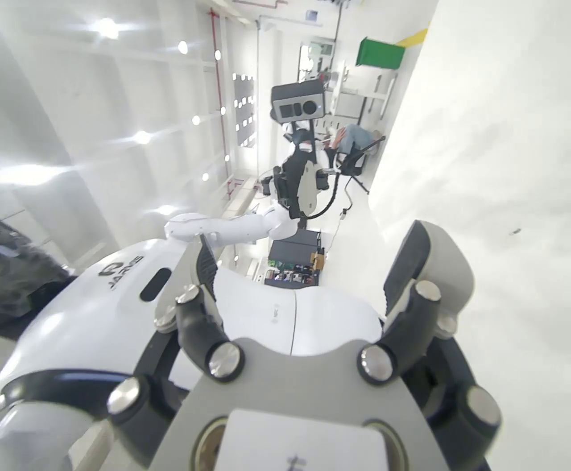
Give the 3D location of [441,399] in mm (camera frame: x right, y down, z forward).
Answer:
(42, 54, 60)

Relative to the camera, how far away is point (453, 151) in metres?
0.327

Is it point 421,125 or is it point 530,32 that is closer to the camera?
point 530,32

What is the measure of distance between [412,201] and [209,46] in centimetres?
717.2

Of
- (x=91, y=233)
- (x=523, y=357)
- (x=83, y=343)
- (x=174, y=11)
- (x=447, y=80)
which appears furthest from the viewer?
(x=174, y=11)

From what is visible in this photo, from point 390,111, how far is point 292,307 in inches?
100.65

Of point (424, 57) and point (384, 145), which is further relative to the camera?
point (384, 145)

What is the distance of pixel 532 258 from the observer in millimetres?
198

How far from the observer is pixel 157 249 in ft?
1.399

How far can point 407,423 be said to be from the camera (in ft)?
0.150

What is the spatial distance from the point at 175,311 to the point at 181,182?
6044mm

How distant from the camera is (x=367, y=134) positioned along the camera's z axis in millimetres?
2304

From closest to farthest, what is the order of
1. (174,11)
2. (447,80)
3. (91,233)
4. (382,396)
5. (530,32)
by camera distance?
(382,396)
(530,32)
(447,80)
(91,233)
(174,11)

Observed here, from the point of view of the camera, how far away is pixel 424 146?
40.7cm

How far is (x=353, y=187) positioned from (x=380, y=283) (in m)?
1.857

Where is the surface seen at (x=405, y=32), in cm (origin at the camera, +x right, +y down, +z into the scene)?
(110.1, -202.0, 213.8)

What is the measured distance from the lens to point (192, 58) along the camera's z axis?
4.838m

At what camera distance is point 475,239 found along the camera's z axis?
0.862 ft

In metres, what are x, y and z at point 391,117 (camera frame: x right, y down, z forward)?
(0.995, -1.147, 2.222)

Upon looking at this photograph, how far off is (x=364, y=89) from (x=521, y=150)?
3.504 meters

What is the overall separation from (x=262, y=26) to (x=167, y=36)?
2.442 meters

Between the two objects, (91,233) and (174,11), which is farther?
(174,11)

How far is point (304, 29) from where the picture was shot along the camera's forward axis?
5167mm
